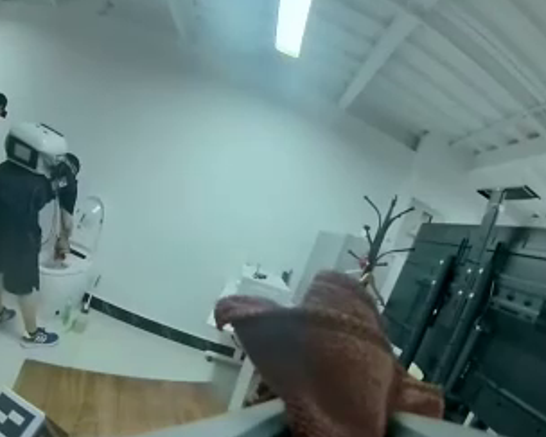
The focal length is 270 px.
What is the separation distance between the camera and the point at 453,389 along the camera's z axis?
0.681 m

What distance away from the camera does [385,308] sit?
1.390m

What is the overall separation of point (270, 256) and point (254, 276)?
86.7cm

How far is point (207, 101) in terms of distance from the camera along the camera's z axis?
2.521 metres

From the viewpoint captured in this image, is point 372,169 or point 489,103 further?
point 372,169

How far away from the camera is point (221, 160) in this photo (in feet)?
8.198

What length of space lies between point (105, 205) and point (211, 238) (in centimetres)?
102.7

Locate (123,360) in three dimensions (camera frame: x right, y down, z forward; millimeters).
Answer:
(-1223, 1042, 1911)

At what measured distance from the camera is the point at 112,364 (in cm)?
182.2

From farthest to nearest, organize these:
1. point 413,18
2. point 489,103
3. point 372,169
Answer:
point 372,169
point 489,103
point 413,18

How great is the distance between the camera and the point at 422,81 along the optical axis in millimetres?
1923

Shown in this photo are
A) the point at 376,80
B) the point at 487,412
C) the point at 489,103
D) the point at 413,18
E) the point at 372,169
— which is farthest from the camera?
the point at 372,169

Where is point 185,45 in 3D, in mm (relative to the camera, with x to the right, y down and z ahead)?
(-900, -1674, 2544)

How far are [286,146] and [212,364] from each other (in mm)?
2098

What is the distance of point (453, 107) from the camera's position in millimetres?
1977

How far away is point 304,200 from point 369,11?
1592 millimetres

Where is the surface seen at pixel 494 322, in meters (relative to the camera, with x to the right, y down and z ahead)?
(0.736, 0.339, 0.669)

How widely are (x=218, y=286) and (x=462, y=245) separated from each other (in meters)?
2.030

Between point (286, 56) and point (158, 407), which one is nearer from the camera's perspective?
point (158, 407)

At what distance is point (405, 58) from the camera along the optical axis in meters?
1.807

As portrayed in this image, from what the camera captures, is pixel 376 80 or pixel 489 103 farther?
pixel 376 80

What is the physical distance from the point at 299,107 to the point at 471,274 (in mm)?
2232

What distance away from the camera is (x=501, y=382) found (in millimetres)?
536
